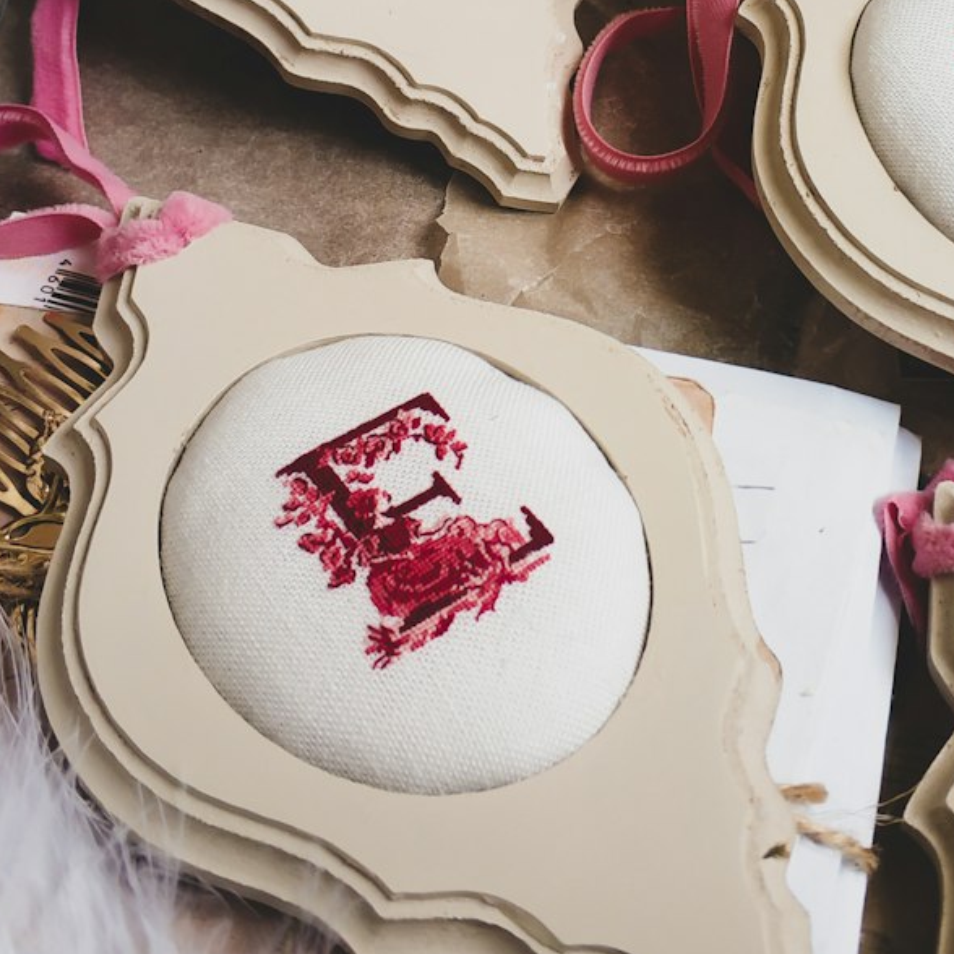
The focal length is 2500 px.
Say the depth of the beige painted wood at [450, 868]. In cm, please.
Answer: The depth is 36.3 cm.
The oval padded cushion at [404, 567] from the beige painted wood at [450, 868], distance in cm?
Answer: Roughly 4.6 cm in a straight line.
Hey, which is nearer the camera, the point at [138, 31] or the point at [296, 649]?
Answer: Should be the point at [296, 649].
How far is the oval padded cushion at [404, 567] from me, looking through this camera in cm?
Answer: The camera is 38.3 cm from the oval padded cushion at [404, 567].
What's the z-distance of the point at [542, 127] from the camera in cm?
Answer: Somewhere near 45.9 cm.
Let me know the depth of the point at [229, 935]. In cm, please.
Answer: Close to 37.0 cm.
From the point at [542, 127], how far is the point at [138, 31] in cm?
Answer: Around 9.8 cm, point to point.
